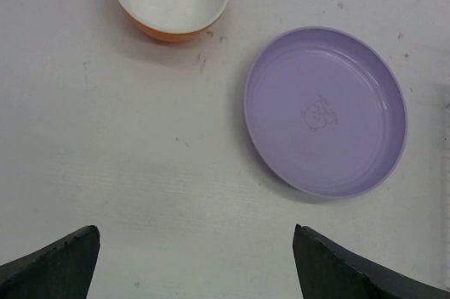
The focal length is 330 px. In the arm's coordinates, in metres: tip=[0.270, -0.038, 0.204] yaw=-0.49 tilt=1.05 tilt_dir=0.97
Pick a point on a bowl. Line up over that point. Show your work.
Bowl: at (173, 14)
Where the gripper would land: (165, 254)
Offset right in the picture ≈ 0.000 m
Offset up in the picture ≈ 0.261 m
Picture right, in the arm's axes = (cos(yaw), sin(yaw)) = (cos(-0.49), sin(-0.49)) = (0.882, -0.471)
Picture up, in the arm's axes = (-sin(yaw), cos(yaw)) = (0.471, 0.882)
Move = offset right × picture right + offset up × picture up = 0.000 × (0.882, -0.471) + 0.261 × (0.471, 0.882) = (0.123, 0.230) m
Target = tip + move = (0.270, -0.038) + (0.123, 0.230) = (0.393, 0.192) m
Distance to move = √(0.123² + 0.230²) = 0.261 m
Lined up to begin with (within 0.02 m)? 0.261 ≥ 0.02, so no
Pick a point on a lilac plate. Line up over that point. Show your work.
Lilac plate: at (326, 110)
Where the gripper would land: (165, 254)
Offset right in the picture ≈ 0.182 m
Offset up in the picture ≈ 0.166 m
Picture right, in the arm's axes = (cos(yaw), sin(yaw)) = (cos(-0.49), sin(-0.49)) = (0.882, -0.471)
Picture up, in the arm's axes = (-sin(yaw), cos(yaw)) = (0.471, 0.882)
Move = offset right × picture right + offset up × picture up = 0.182 × (0.882, -0.471) + 0.166 × (0.471, 0.882) = (0.239, 0.061) m
Target = tip + move = (0.270, -0.038) + (0.239, 0.061) = (0.509, 0.023) m
Distance to move = √(0.239² + 0.061²) = 0.247 m
Lined up to begin with (within 0.02 m)? 0.247 ≥ 0.02, so no
